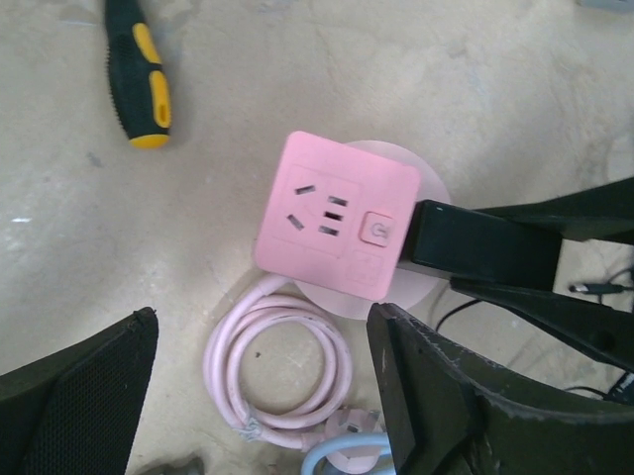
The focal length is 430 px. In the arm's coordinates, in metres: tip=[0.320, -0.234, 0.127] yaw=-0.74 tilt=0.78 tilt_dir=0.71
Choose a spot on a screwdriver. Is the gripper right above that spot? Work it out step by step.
Screwdriver: at (139, 88)
Going straight down, the gripper lands at: (257, 267)
Error right in the image ≈ -0.060 m
Error up in the image ≈ 0.095 m
Image right, in the arm's axes = (cos(yaw), sin(yaw)) = (cos(-0.74), sin(-0.74)) = (0.738, -0.674)
Image up, in the arm's axes = (-sin(yaw), cos(yaw)) = (0.674, 0.738)
Move = error right × image right + error up × image up = -0.060 × (0.738, -0.674) + 0.095 × (0.674, 0.738) = (0.020, 0.111) m
New position = tip + move = (0.320, -0.234) + (0.020, 0.111) = (0.340, -0.123) m
Length of the move = √(0.020² + 0.111²) = 0.113 m
Lined up (within 0.02 m)? 0.113 ≥ 0.02, so no
